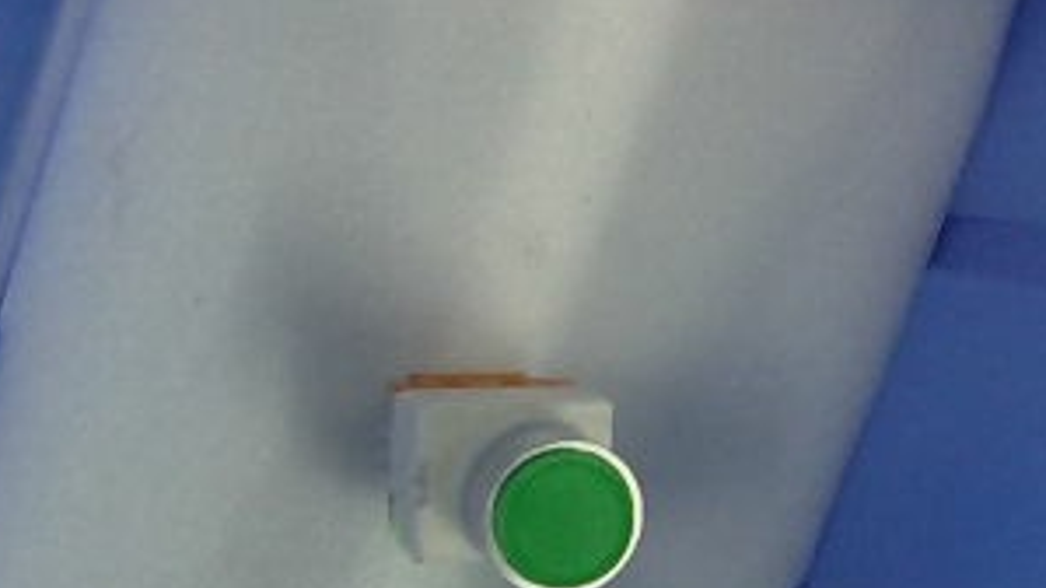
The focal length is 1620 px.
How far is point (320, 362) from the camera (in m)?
0.376
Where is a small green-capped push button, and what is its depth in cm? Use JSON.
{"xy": [536, 498], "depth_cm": 33.0}
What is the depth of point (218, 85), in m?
0.362
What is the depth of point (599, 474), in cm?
33.0
